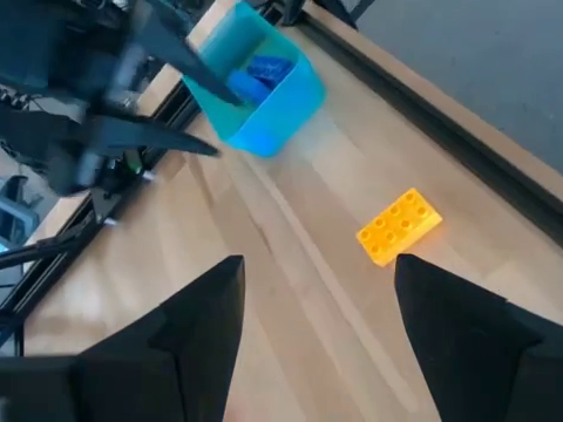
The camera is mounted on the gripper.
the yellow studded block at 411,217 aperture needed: 1.4 in
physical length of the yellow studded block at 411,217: 2.5 in
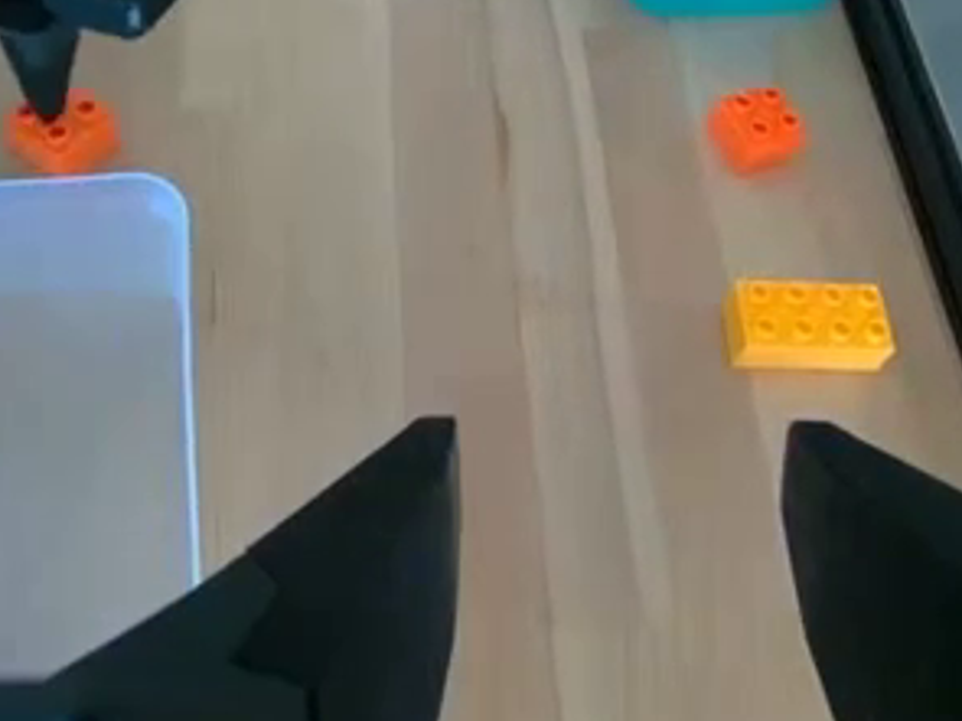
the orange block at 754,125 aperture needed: 1.5 in
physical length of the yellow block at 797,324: 2.7 in
